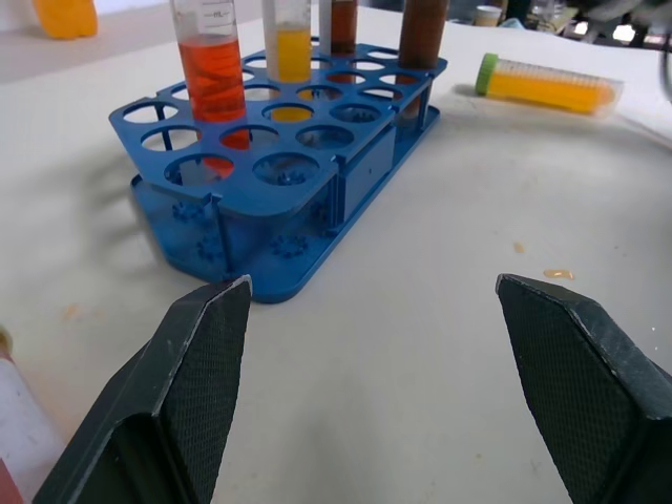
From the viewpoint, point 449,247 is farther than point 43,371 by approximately 6.4 centimetres.
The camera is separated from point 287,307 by 18.1 centimetres.
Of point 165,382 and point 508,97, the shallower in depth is point 165,382.
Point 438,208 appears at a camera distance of 24.3 centimetres.
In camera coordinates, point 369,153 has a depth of 21.6 centimetres.
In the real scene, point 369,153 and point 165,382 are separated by 17.6 centimetres, point to point.
